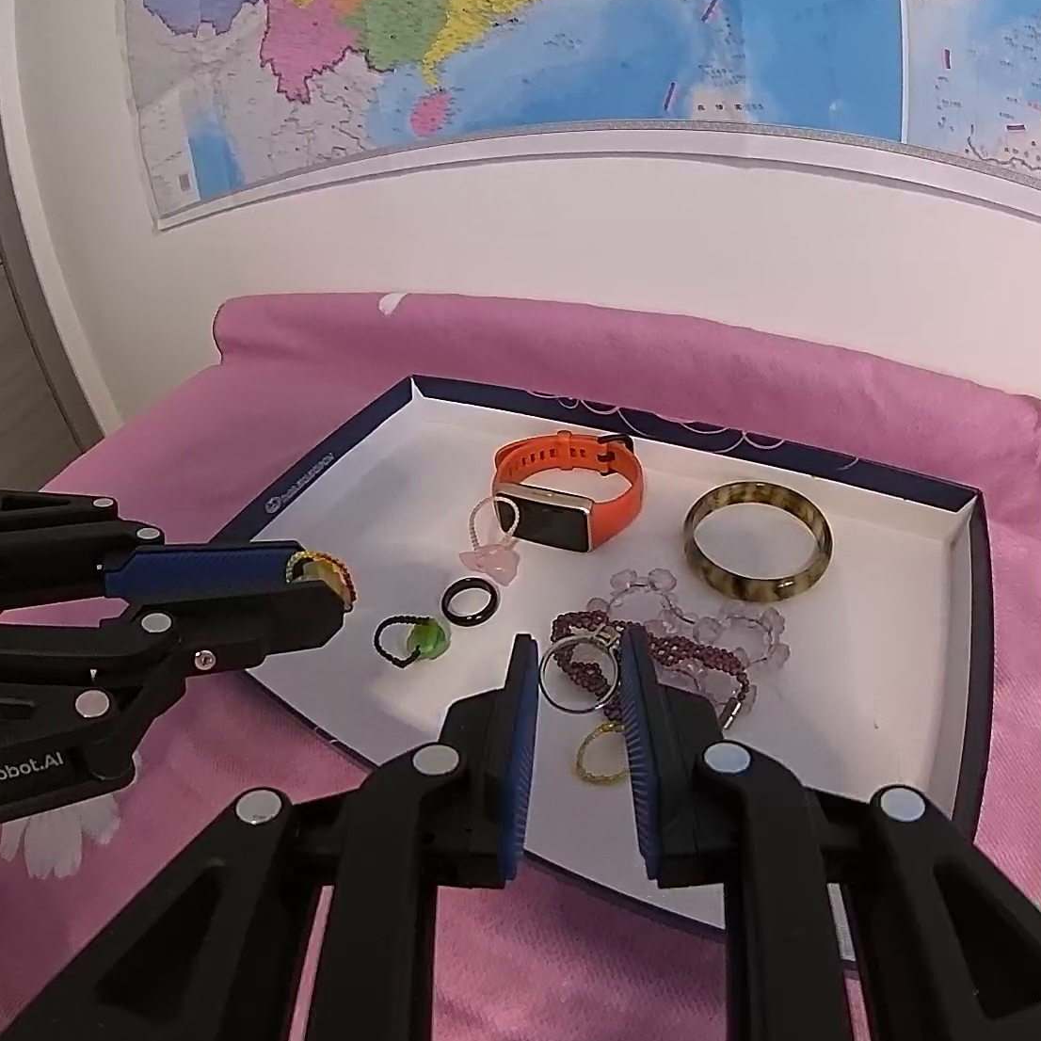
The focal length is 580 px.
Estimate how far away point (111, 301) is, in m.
0.743
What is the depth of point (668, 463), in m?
0.261
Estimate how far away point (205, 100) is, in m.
0.366
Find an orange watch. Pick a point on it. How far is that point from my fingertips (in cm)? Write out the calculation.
Where the fingertips would meet: at (580, 667), depth ≈ 12.9 cm
Orange watch: at (549, 518), depth ≈ 23.0 cm
Forward = object depth - fingertip depth = 23.0 - 12.9 = 10.1 cm
Right of the fingertips ≈ -1.2 cm
Down from the fingertips ≈ -3.3 cm
Distance = √(forward² + right² + down²) = √(10.1² + (-1.2)² + (-3.3)²) = 10.7 cm
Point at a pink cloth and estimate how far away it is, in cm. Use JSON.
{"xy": [553, 981], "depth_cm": 11.7}
